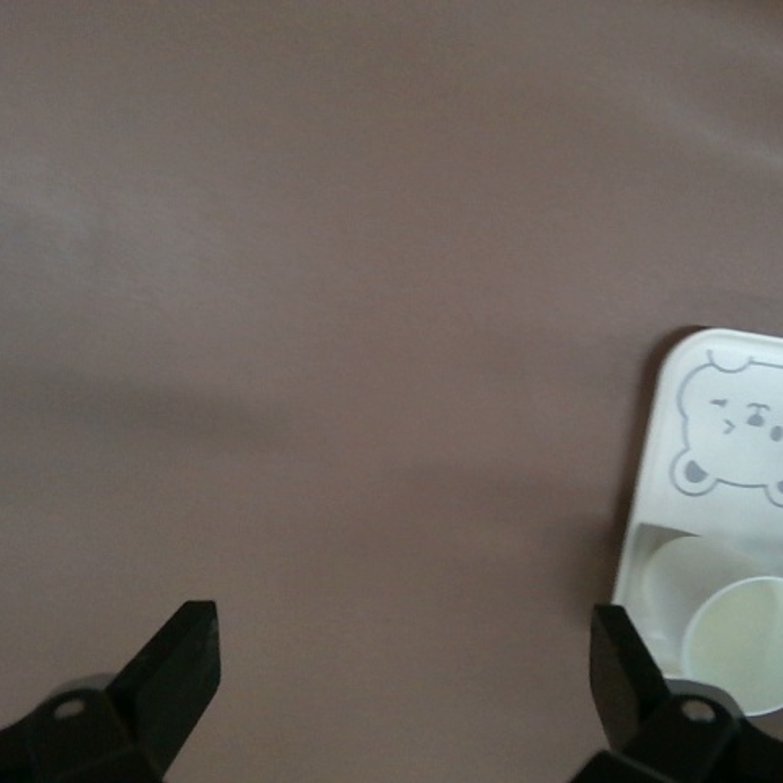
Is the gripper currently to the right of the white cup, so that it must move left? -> No.
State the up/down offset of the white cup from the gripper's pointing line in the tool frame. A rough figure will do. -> Measured in the wrist cam image, the white cup's vertical distance from the end effector's aim line is 96 millimetres down.
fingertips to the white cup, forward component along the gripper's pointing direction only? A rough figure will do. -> The axial distance from the jaws to the white cup is 172 millimetres.
